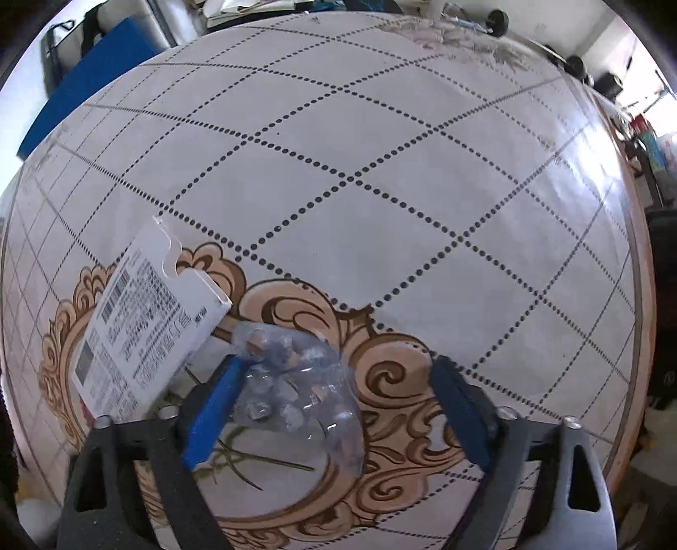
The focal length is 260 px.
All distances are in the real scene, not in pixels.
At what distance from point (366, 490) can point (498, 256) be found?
0.530ft

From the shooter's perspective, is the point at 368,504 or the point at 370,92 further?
the point at 370,92

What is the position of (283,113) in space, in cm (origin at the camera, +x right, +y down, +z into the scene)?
(-3.7, -12.2, 15.1)

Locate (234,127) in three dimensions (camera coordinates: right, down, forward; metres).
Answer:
(-0.072, -0.112, 0.149)

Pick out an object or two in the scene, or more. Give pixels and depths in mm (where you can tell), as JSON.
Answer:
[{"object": "patterned tablecloth", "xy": [381, 169], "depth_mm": 146}, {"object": "crumpled clear plastic wrapper", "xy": [296, 389]}, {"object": "blue board", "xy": [89, 81]}, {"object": "white printed carton", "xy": [140, 334]}]

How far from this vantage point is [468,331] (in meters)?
0.133

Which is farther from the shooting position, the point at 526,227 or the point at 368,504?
the point at 526,227

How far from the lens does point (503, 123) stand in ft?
0.495

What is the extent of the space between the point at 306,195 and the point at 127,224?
0.135 meters

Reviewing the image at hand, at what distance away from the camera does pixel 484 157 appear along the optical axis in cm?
14.9

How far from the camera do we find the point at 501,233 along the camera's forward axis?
14.2 centimetres

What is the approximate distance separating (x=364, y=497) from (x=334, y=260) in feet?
0.455

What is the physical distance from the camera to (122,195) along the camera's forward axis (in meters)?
0.143

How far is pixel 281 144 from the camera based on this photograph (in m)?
0.147

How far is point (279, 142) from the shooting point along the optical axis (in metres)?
0.147

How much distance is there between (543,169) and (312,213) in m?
0.194

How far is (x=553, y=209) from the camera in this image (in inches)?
5.72
